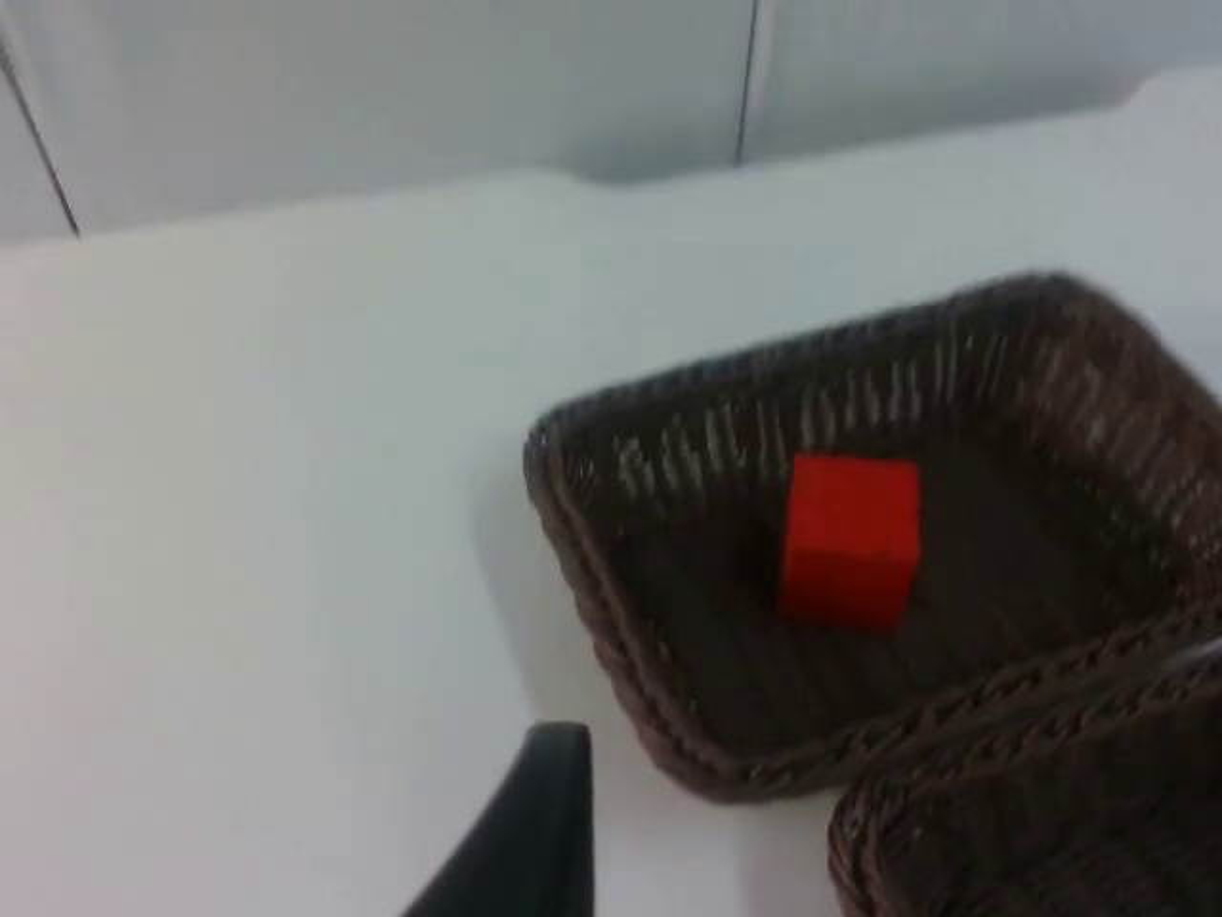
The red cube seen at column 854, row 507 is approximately 51 millimetres in width.
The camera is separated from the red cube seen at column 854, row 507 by 463 millimetres.
